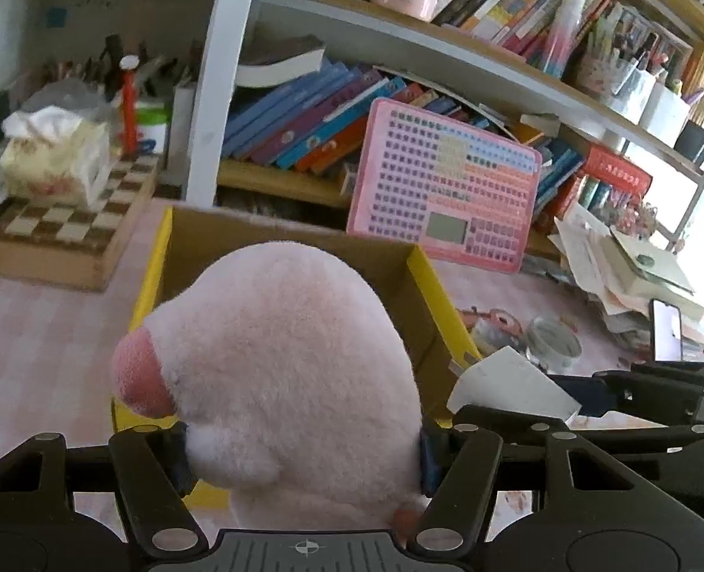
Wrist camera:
Tell me: the point at x=399, y=74 or the point at x=284, y=462, which is nearer the camera? -> the point at x=284, y=462
Assess if the point at x=431, y=183 is at a larger distance from the camera than the point at x=92, y=182. Answer yes or no. -> yes
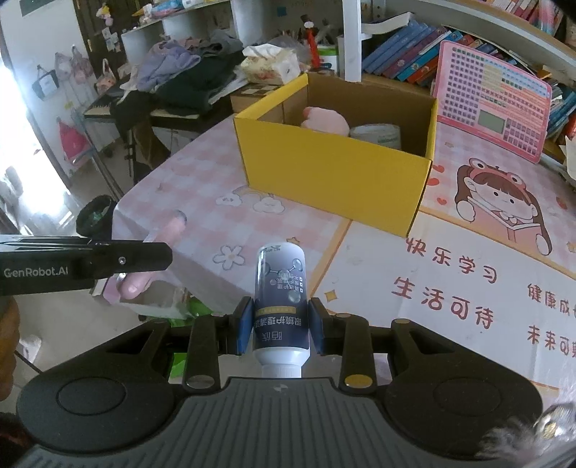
Tell me: the point at x=113, y=206 or the point at x=305, y=162, which is nearer the camera? -> the point at x=305, y=162
Assess if the point at x=415, y=293 is at a larger distance from the camera than the point at x=115, y=118. Answer yes or no. -> no
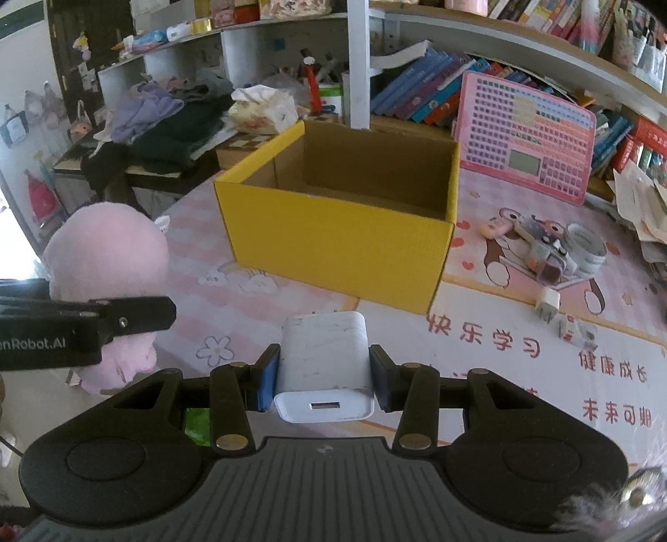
Tell me: the point at x=433, y=33 or the point at x=106, y=335, which is nearer the camera? -> the point at x=106, y=335
Assess if the point at x=231, y=341 is at a larger distance from the camera than the point at x=314, y=405. Answer yes or no. -> yes
